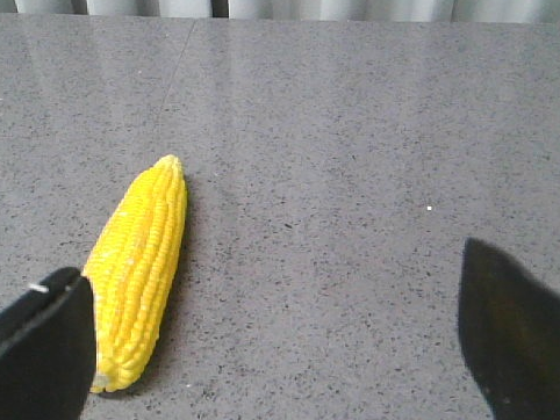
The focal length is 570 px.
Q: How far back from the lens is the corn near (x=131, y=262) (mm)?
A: around 320 mm
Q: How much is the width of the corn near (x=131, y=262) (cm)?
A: around 4.8 cm
